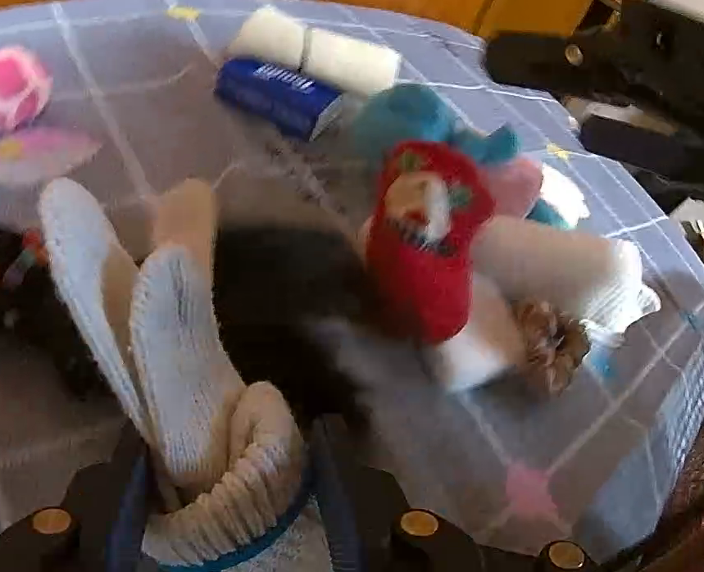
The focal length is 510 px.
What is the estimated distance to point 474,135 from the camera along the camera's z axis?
280 mm

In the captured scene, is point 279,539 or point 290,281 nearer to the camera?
point 279,539

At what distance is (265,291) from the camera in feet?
0.713

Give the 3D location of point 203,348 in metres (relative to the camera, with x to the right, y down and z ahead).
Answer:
(-0.034, 0.015, 0.113)

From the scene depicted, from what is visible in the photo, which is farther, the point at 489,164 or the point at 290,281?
the point at 489,164

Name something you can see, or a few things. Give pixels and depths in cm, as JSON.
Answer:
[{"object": "red Santa sock", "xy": [429, 240], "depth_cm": 22.5}, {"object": "cream rolled towel", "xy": [320, 51], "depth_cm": 30.7}, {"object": "teal plush", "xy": [403, 117], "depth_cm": 26.3}]

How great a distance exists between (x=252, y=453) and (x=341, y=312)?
0.129 m

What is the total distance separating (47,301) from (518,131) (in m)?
0.457

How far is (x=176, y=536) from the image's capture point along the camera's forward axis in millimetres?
96

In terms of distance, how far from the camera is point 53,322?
0.495ft

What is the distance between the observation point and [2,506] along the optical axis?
4.70 inches

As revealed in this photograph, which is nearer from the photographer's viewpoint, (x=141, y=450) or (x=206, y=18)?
(x=141, y=450)

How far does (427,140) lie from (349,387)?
13.6 cm

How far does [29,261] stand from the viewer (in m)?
0.154

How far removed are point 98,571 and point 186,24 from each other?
1.350ft

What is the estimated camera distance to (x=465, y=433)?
216 mm

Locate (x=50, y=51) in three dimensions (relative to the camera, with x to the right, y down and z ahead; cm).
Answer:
(-20.2, -17.0, 28.0)

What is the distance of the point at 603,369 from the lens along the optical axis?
0.291m
